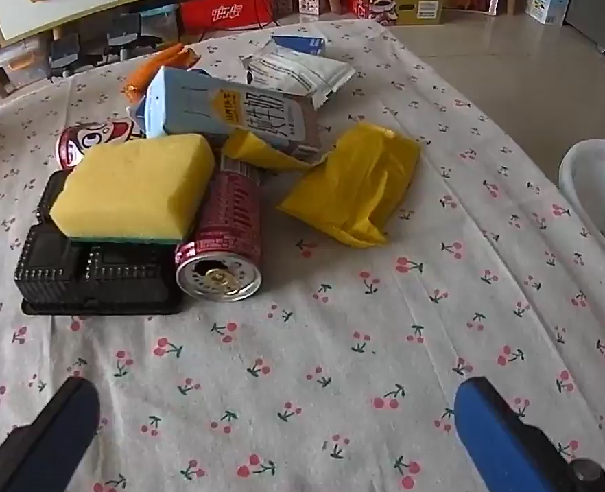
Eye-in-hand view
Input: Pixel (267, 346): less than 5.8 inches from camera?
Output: No
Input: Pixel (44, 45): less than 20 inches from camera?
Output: No
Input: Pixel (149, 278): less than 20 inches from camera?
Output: Yes
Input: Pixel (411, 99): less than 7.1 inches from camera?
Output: No
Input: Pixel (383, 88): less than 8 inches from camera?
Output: No
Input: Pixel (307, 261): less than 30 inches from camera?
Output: Yes
